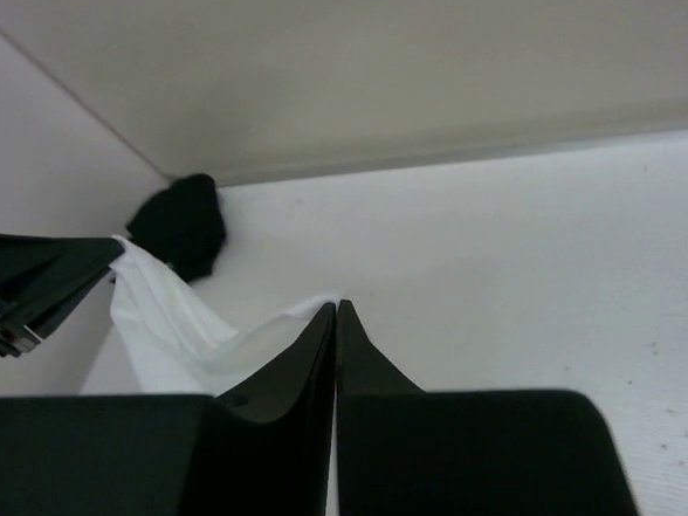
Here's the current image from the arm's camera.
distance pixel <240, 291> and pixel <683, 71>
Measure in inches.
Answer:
22.9 inches
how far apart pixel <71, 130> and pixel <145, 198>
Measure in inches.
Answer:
7.1 inches
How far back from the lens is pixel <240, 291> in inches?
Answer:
26.0 inches
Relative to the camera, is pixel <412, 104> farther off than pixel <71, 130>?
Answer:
No
